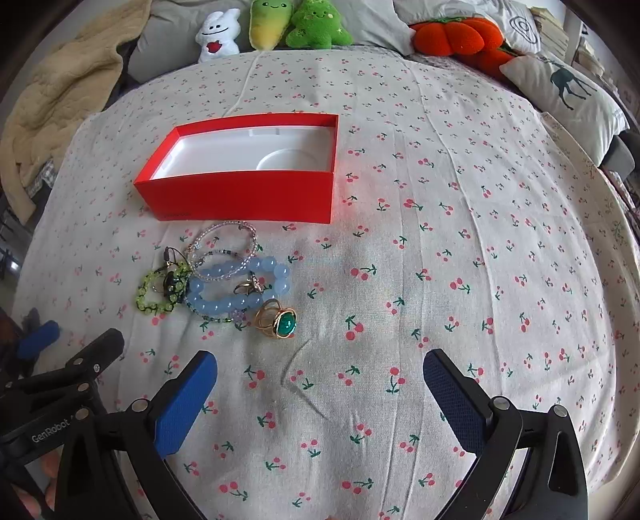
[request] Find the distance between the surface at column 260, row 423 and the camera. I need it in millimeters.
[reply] 132 mm
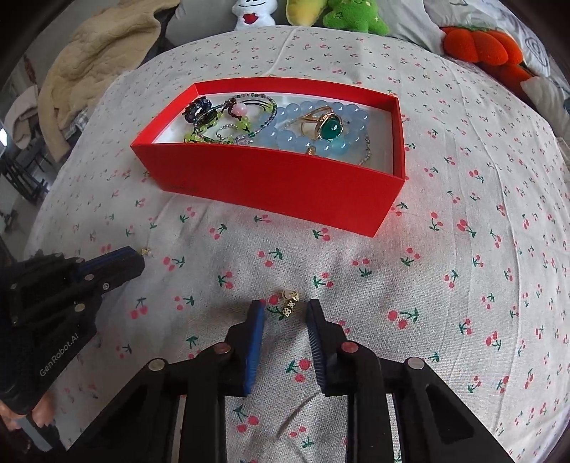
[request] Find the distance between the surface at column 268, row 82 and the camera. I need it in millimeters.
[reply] 138 mm
